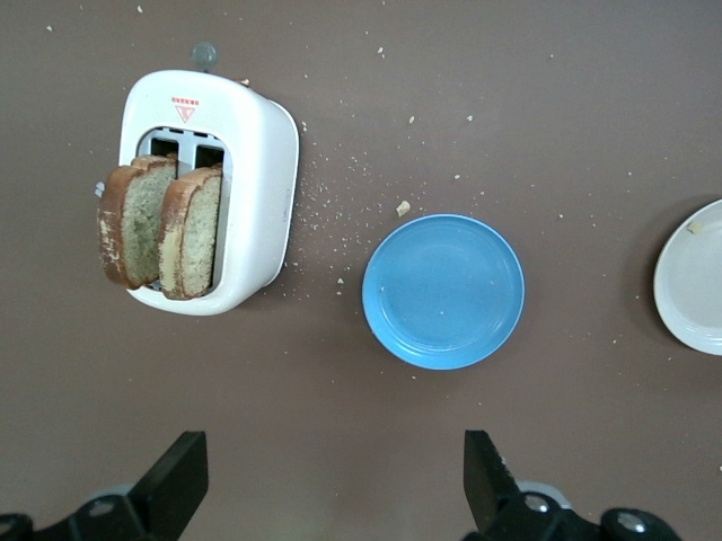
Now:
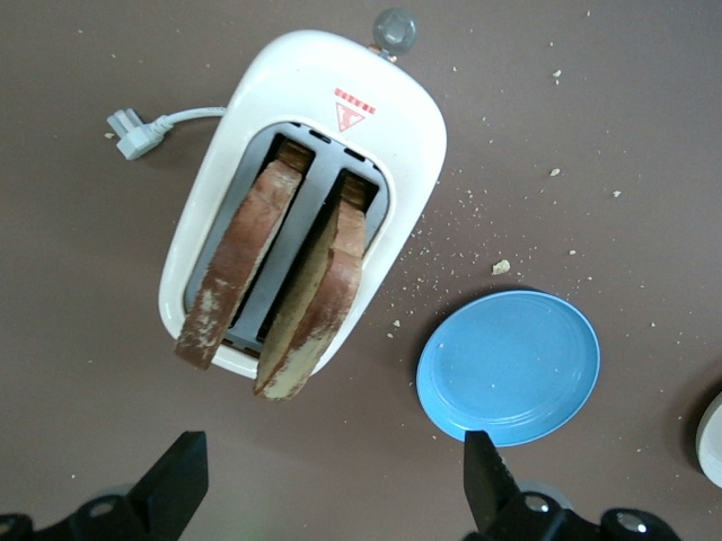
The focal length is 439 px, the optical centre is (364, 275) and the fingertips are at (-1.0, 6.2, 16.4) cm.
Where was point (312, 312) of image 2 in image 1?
[163, 215]
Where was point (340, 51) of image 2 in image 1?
[168, 76]
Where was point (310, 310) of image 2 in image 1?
[162, 215]
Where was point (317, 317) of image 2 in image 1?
[166, 217]
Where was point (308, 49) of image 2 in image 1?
[150, 81]
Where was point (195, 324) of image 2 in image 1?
[103, 245]
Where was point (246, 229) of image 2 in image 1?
[115, 179]
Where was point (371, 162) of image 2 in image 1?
[211, 135]
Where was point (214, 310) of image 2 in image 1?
[109, 231]
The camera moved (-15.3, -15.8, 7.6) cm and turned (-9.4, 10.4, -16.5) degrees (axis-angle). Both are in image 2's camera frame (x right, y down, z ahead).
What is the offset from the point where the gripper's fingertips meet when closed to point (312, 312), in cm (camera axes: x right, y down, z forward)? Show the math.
Match in image 1: (163, 215)
Lens distortion: small
Corrected for the turn = (163, 215) rotated by (9.4, -10.4, 16.5) degrees = (86, 52)
Shift in y = 52 - 312 = -260 px
Pixels from centre = 52 - 275 = -223 px
Depth = (focal length * move down - pixels from centre * move ahead) / shift = (439 * (-15.8) - (-223) * 7.6) / (-260) = (-6936.2 - (-1694.8)) / (-260) = -5241.4 / (-260) = 20.2 cm
Right of the camera = (x - centre x) * depth / focal length = (312 - 364) * 20.2 / 439 = -2.4 cm
Down from the camera = (y - centre y) * depth / focal length = (312 - 275) * 20.2 / 439 = 1.7 cm
Offset = (right, down, depth) - fingertips = (-2.4, 1.7, 20.2) - (-1.0, 6.2, 16.4) = (-1.4, -4.5, 3.8) cm
Would the fingertips close on that exact spot? no
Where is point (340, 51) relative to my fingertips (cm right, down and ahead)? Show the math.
Match in image 1: (168, 76)
Lens distortion: small
Corrected for the turn = (168, 76) rotated by (9.4, -10.4, 16.5) degrees = (128, -118)
Shift in x = 128 - 340 = -212 px
Pixels from centre = 128 - 364 = -236 px
Depth = (focal length * move right - pixels from centre * move ahead) / shift = (439 * (-15.3) - (-236) * 7.6) / (-212) = (-6716.7 - (-1793.6)) / (-212) = -4923.1 / (-212) = 23.2 cm
Right of the camera = (x - centre x) * depth / focal length = (340 - 364) * 23.2 / 439 = -1.3 cm
Down from the camera = (y - centre y) * depth / focal length = (51 - 275) * 23.2 / 439 = -11.8 cm
Offset = (right, down, depth) - fingertips = (-1.3, -11.8, 23.2) - (-1.0, 6.2, 16.4) = (-0.3, -18.0, 6.8) cm
Would the fingertips close on that exact spot? no
